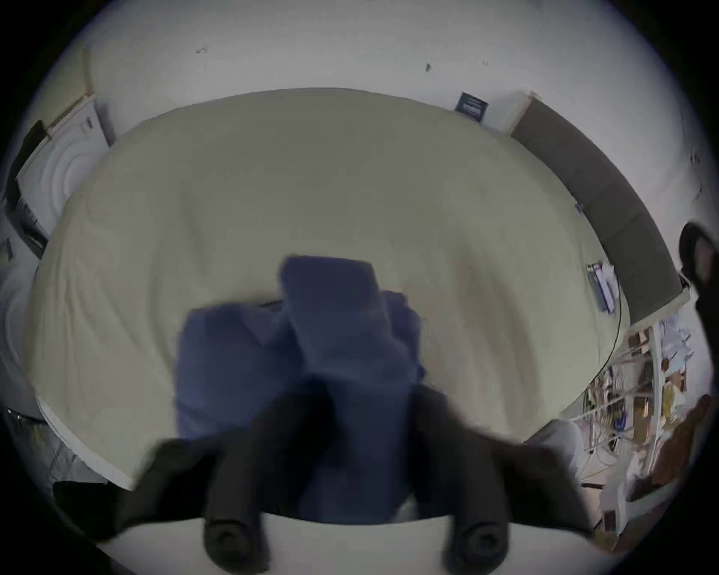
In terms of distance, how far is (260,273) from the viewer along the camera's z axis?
7.43 inches

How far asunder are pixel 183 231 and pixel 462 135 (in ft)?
2.400

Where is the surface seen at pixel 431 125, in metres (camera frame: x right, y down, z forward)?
(0.208, -0.471, 0.475)

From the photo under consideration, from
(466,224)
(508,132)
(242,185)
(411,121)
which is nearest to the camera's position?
(242,185)

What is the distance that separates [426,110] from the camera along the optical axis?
572mm

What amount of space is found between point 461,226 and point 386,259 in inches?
5.63

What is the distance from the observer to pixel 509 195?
372mm

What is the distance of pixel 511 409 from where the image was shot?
0.178m

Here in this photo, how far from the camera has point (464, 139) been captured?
479 millimetres

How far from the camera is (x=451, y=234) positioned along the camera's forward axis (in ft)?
0.872

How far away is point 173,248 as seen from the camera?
180mm

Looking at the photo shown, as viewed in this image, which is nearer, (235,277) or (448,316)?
(235,277)

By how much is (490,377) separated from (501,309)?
0.295 ft

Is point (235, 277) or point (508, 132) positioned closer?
point (235, 277)

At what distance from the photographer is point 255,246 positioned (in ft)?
0.657

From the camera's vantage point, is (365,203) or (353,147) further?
(353,147)

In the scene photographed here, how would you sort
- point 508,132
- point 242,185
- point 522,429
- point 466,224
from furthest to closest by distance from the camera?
1. point 508,132
2. point 466,224
3. point 242,185
4. point 522,429

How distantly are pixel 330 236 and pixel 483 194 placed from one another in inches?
12.62

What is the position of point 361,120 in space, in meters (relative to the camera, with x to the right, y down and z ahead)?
(0.002, -0.392, 0.395)

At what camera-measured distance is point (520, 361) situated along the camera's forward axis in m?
0.207

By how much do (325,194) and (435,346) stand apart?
21.8 centimetres

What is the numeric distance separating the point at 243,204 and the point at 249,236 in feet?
0.179

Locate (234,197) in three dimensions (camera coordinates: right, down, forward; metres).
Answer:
(-0.158, -0.115, 0.223)
